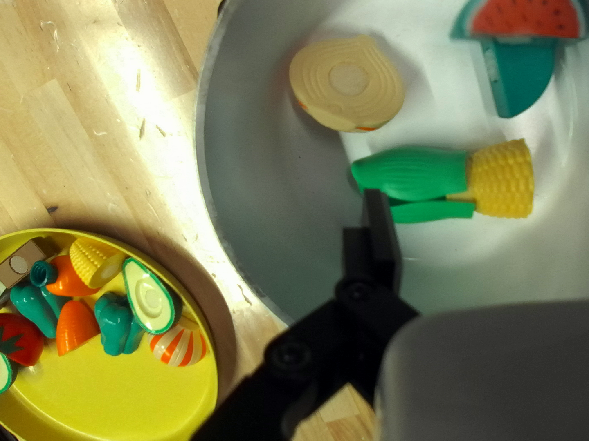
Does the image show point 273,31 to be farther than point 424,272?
No

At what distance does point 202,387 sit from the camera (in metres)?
0.411

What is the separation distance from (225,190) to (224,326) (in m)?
0.236

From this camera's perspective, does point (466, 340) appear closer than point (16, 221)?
Yes

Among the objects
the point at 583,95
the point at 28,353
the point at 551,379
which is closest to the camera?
the point at 551,379

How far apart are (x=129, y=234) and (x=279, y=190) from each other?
0.690 ft

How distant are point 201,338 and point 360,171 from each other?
0.236 m

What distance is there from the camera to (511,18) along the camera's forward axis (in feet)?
0.581

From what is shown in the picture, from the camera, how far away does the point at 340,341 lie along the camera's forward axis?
0.316 ft

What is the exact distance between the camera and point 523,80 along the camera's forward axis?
192 millimetres

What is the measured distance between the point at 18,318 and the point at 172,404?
15.5cm

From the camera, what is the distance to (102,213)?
376 mm

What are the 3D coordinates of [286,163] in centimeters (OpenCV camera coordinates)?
(-0.4, -2.9, 22.4)

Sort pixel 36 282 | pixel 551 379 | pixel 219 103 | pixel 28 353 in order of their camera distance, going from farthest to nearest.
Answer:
pixel 28 353 > pixel 36 282 > pixel 219 103 > pixel 551 379

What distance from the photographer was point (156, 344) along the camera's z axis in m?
0.375

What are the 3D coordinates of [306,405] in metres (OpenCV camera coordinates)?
(0.003, 0.039, 0.093)

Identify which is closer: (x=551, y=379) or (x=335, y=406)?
(x=551, y=379)

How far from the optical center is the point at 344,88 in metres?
0.201

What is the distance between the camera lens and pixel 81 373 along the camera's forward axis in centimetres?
43.4

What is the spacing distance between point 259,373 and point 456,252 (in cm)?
17.1

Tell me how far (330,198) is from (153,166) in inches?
7.05

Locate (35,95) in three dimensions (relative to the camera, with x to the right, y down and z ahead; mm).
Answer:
(-200, -97, 353)

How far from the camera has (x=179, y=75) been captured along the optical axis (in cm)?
32.6
